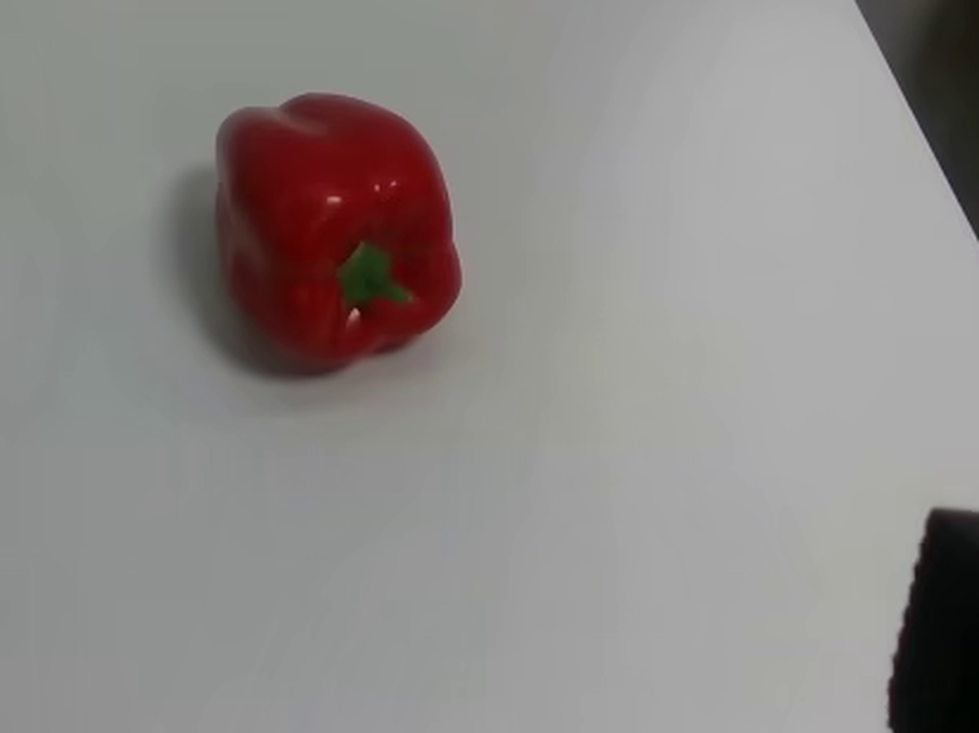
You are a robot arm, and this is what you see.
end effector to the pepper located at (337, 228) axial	11.6 inches
